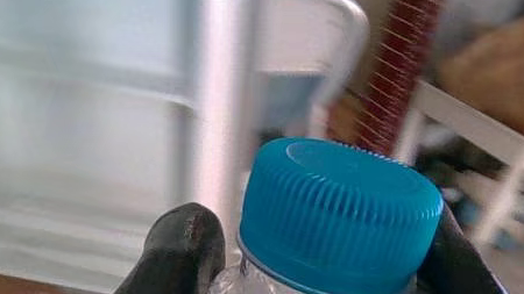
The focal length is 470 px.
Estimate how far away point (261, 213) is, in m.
0.072
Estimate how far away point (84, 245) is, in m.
0.706
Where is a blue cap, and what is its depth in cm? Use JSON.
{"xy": [341, 219], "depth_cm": 6.5}
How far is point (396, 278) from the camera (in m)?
0.069
